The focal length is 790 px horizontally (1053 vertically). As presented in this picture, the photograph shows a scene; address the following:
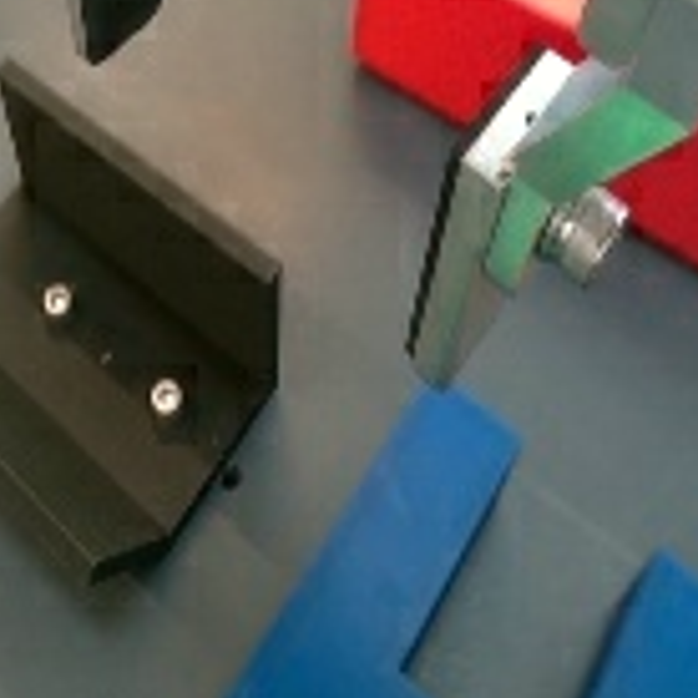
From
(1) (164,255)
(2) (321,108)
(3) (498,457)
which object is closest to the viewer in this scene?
(3) (498,457)

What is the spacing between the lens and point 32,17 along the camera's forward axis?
1.129 feet

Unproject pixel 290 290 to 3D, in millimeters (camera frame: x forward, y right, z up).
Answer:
(289, -22, 16)

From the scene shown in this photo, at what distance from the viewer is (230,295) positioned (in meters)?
0.244

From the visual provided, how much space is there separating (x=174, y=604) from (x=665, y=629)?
133mm

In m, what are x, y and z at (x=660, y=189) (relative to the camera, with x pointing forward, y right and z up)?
(0.297, 0.108, 0.043)

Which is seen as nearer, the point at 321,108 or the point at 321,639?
the point at 321,639

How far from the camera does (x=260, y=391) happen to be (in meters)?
0.261

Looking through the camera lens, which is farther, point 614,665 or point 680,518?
point 680,518

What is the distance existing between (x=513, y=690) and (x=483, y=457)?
51mm

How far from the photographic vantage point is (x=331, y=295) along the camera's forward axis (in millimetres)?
290

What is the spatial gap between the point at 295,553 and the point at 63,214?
130mm

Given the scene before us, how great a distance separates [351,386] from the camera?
0.274m

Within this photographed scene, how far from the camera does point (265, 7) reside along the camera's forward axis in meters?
0.358

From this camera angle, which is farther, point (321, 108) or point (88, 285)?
point (321, 108)

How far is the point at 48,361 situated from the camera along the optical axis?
0.258 meters

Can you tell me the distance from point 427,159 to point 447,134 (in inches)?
0.57

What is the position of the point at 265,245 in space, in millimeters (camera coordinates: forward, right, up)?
(298, -32, 29)

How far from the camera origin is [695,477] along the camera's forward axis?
0.271 metres

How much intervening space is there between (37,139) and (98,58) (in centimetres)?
11.2

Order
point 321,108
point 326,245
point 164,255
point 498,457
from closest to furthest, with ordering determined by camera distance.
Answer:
point 498,457 < point 164,255 < point 326,245 < point 321,108

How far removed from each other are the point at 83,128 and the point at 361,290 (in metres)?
0.108

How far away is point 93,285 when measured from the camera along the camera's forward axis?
273 mm
